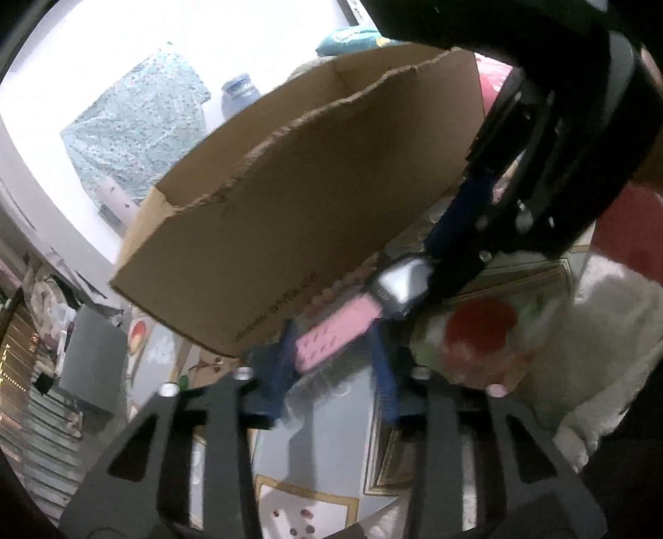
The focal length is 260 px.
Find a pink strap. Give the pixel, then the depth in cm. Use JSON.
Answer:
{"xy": [340, 332], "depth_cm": 13.1}

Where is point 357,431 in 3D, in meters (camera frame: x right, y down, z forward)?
(0.014, 0.092, 0.118)

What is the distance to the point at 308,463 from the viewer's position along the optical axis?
114 millimetres

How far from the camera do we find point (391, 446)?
0.11 m

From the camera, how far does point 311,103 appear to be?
0.33m

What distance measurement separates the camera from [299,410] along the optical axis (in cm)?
13.9

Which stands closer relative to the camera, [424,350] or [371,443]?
[371,443]

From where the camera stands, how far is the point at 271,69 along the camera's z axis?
1.79m

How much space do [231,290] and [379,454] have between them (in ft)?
0.41

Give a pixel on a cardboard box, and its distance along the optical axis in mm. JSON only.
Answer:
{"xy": [298, 216], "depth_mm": 138}

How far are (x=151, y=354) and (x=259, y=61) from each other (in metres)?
2.47

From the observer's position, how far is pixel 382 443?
0.11 meters

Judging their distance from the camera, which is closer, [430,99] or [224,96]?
[430,99]

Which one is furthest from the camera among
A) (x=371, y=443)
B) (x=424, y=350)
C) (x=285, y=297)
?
(x=285, y=297)

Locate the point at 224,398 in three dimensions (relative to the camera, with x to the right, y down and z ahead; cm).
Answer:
(-3.3, 4.1, 6.5)

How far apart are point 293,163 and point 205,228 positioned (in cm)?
5.4

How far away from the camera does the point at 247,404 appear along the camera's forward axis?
0.07m

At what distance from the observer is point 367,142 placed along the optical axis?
0.429 feet

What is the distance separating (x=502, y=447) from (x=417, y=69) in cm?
18.0

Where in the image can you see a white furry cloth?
(601, 353)
